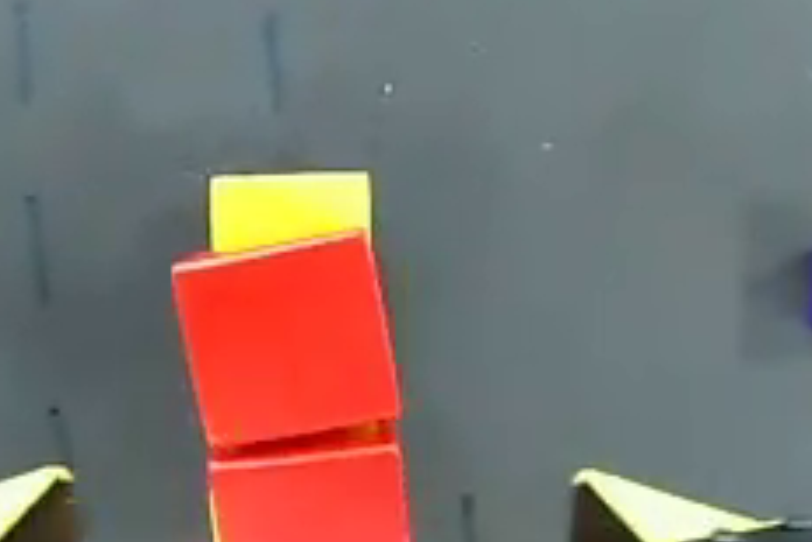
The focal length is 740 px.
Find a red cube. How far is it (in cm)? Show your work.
Pixel: (288, 337)
Endpoints: (189, 357), (386, 323)
Apparent span = √((386 - 189)² + (357 - 323)²) = 200 px
Actual span ≈ 3.0 cm
Distance from the camera = focal length · actual span / apparent span = 740 · 3.0 / 200 = 11.1 cm
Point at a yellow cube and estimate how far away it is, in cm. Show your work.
Pixel: (257, 211)
Endpoints: (210, 214), (371, 207)
Apparent span = √((371 - 210)² + (214 - 207)²) = 161 px
Actual span ≈ 3.1 cm
Distance from the camera = focal length · actual span / apparent span = 740 · 3.1 / 161 = 14.2 cm
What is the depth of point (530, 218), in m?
0.23
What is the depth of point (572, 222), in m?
0.23
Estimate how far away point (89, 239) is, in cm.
22.9
